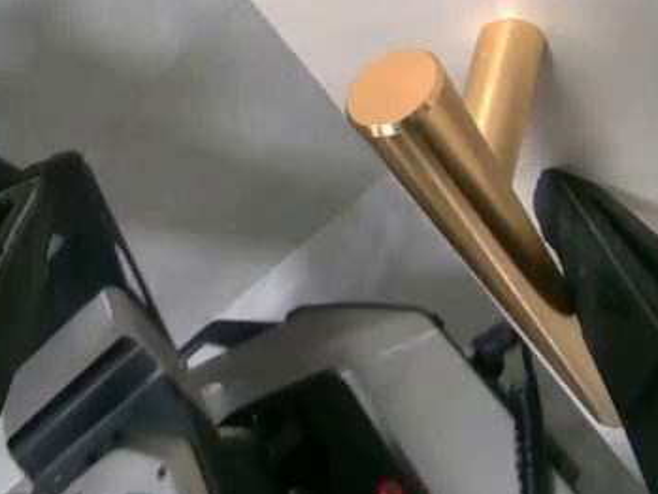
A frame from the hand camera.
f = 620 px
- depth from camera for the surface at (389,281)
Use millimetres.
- About 921 millimetres
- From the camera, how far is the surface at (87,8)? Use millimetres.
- About 598 millimetres
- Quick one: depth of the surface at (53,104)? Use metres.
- About 0.66 metres
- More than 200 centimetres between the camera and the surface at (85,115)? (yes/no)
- No
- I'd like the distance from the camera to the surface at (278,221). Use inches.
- About 36 inches
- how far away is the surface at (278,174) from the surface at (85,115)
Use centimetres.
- About 27 centimetres
